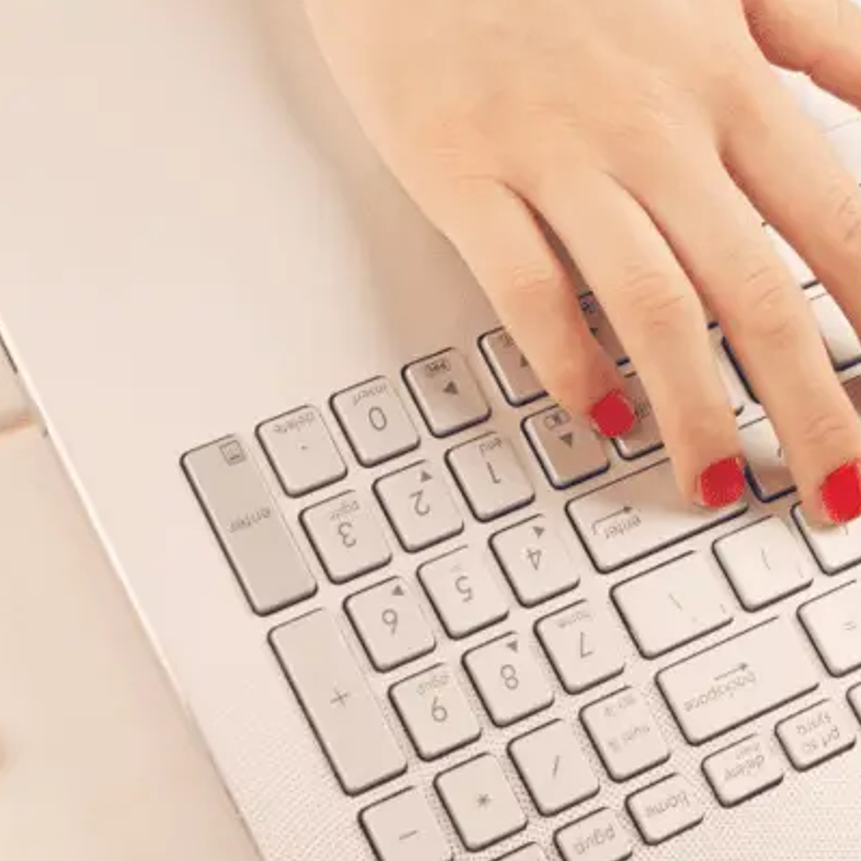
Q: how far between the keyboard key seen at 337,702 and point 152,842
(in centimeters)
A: Approximately 7.1 centimeters
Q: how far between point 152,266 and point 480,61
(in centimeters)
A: Approximately 9.0 centimeters
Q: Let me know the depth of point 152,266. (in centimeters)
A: Approximately 44.3 centimeters
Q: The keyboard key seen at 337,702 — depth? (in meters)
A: Approximately 0.419 meters
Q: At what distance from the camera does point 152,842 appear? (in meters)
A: Approximately 0.456 meters
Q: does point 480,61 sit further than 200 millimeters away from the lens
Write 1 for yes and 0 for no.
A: 1
